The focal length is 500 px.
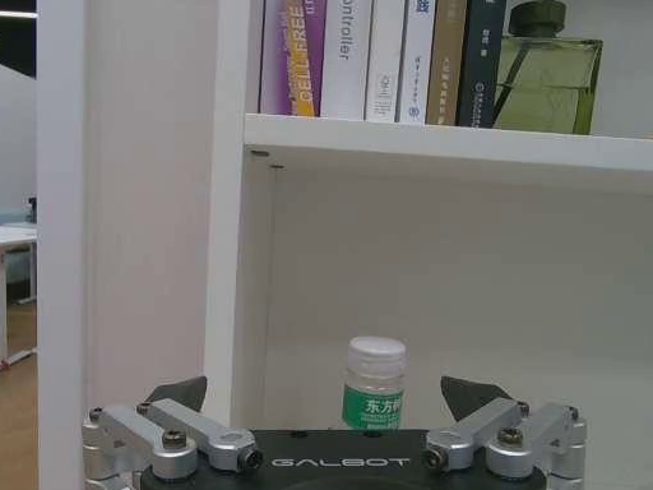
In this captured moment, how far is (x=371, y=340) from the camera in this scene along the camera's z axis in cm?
34.6

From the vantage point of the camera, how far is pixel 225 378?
0.307 m

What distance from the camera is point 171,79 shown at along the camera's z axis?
1.741ft

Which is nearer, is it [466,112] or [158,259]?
[466,112]

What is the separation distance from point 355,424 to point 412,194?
0.281 m

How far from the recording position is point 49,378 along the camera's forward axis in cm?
54.2

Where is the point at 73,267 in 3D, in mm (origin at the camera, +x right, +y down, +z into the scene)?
(-278, 24, 535)

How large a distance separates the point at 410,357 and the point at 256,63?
1.168 feet

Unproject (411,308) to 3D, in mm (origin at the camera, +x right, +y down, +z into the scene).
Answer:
(91, 69, 551)

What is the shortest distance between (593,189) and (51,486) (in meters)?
0.672

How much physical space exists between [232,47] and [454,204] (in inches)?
12.67

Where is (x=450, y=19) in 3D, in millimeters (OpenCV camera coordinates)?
(82, -148, 344)

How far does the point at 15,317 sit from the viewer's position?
3.422 meters

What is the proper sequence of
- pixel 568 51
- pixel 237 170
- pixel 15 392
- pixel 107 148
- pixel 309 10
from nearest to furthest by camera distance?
1. pixel 237 170
2. pixel 309 10
3. pixel 568 51
4. pixel 107 148
5. pixel 15 392

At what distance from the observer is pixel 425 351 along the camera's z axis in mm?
555

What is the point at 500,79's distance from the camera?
41.2 centimetres

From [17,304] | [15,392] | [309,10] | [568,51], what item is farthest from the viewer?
[17,304]

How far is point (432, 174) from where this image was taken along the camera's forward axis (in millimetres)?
446

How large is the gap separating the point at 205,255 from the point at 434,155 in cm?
32.0

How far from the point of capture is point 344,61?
350 mm

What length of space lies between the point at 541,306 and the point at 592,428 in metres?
0.150

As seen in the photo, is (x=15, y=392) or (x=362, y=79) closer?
(x=362, y=79)

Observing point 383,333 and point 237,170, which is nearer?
point 237,170
